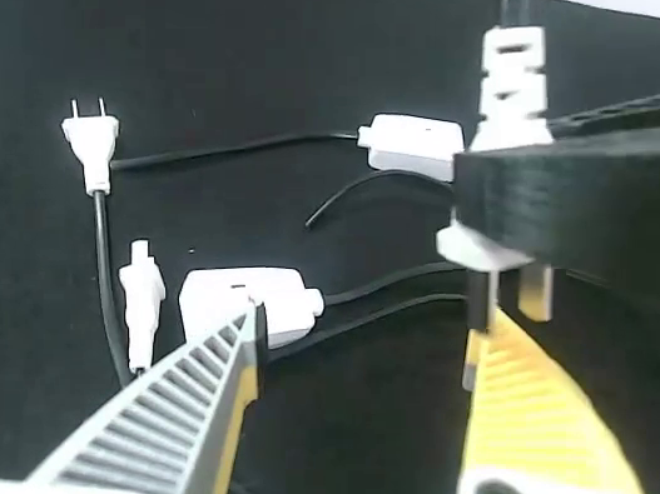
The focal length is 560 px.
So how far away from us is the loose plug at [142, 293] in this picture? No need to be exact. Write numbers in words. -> twenty centimetres
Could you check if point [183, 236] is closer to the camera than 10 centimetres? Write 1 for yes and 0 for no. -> 0
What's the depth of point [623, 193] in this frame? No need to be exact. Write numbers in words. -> eight centimetres
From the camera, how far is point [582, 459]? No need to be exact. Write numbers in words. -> nine centimetres
